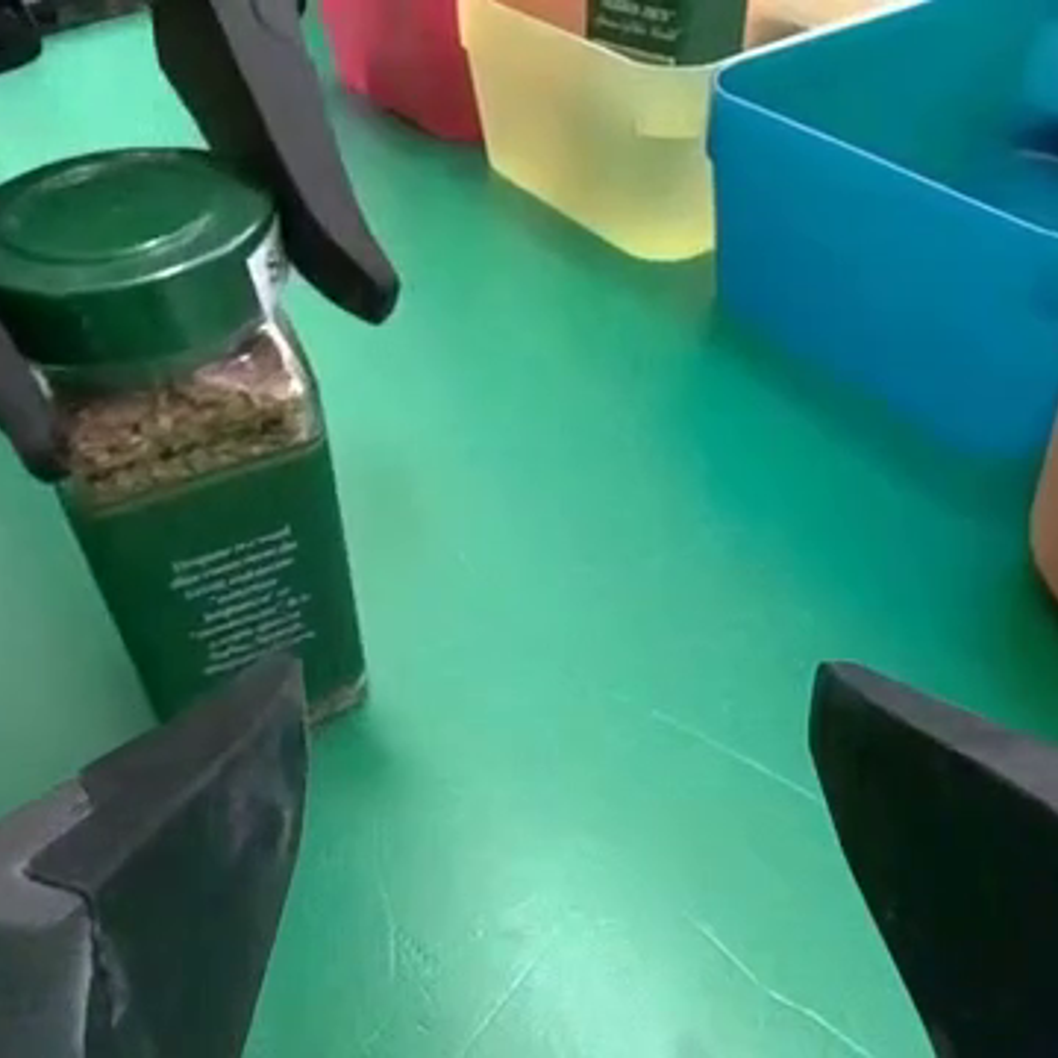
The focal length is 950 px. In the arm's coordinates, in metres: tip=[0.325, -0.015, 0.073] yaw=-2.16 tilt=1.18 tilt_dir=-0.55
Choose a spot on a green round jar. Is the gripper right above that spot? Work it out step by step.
Green round jar: pixel (186, 442)
Where the gripper would land: (581, 970)
Error right in the image ≈ -0.052 m
Error up in the image ≈ 0.042 m
Image right, in the arm's axes = (cos(yaw), sin(yaw)) = (cos(-2.16), sin(-2.16)) = (-0.556, -0.831)
Image up, in the arm's axes = (-sin(yaw), cos(yaw)) = (0.831, -0.556)
Move = error right × image right + error up × image up = -0.052 × (-0.556, -0.831) + 0.042 × (0.831, -0.556) = (0.064, 0.020) m
Target = tip + move = (0.325, -0.015) + (0.064, 0.020) = (0.389, 0.005) m
Length of the move = √(0.064² + 0.020²) = 0.067 m
Lined up (within 0.02 m)? 0.067 ≥ 0.02, so no
